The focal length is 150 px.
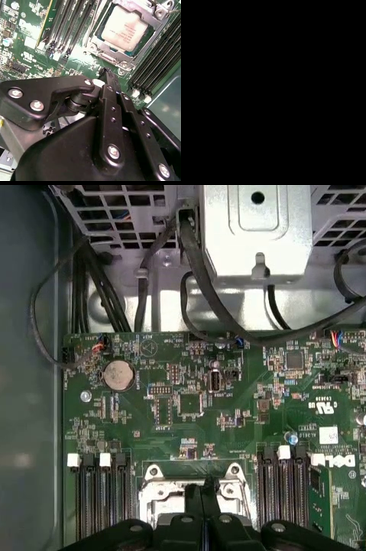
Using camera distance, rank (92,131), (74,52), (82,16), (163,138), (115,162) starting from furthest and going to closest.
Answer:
(74,52)
(82,16)
(163,138)
(92,131)
(115,162)

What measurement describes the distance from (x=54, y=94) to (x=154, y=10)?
0.147 meters

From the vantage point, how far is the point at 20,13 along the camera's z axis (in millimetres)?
175

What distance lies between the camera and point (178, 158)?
8.8 centimetres

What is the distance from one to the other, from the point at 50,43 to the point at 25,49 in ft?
0.137

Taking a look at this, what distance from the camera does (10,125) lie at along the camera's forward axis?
72mm

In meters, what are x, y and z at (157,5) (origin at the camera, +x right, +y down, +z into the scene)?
(0.073, -0.092, 0.158)

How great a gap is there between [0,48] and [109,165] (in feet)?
0.681

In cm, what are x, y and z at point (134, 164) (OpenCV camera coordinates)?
(2.2, 3.7, 7.3)

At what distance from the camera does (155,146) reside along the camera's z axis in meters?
0.080

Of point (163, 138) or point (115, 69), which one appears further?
point (115, 69)

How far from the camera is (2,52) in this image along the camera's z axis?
204mm

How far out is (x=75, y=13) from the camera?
0.168m

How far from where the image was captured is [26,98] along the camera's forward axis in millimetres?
76

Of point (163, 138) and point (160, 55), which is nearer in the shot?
point (163, 138)

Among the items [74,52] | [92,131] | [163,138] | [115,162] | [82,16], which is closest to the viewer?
[115,162]

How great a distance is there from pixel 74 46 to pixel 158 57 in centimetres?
10.9

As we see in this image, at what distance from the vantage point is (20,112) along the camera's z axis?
0.069 metres

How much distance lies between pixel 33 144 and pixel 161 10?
6.99 inches

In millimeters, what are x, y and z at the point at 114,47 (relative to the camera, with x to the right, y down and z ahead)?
(30, -52, 183)

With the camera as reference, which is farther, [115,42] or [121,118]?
[115,42]

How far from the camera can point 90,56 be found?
0.198 meters

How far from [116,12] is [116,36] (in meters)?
0.026
